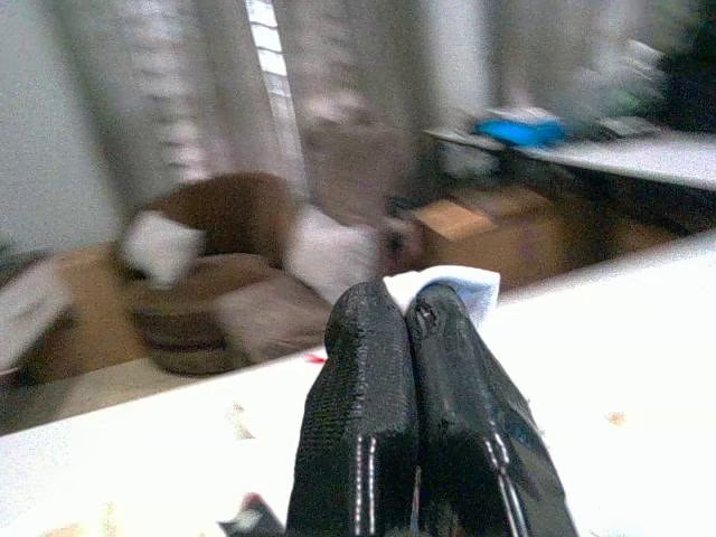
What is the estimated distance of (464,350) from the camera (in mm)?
71

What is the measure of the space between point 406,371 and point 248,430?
41.1 centimetres

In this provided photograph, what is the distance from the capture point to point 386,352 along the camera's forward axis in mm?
70

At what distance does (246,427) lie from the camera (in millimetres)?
441

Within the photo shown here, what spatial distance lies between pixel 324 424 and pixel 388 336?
0.062 feet

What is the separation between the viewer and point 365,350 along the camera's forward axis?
7.0 cm

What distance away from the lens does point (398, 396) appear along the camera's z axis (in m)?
0.06

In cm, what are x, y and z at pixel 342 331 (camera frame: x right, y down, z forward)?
(-0.3, 1.0, 7.8)

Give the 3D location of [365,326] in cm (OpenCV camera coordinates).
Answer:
(0.1, 0.9, 7.6)

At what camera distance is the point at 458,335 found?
75 mm

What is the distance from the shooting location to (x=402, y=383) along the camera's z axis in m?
0.07

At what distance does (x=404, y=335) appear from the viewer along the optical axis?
0.258ft

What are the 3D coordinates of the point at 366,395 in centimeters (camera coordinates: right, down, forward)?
(0.1, 1.7, 6.2)

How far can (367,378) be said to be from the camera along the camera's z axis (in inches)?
2.54

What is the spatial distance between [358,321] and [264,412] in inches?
15.74

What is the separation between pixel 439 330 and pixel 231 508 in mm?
298
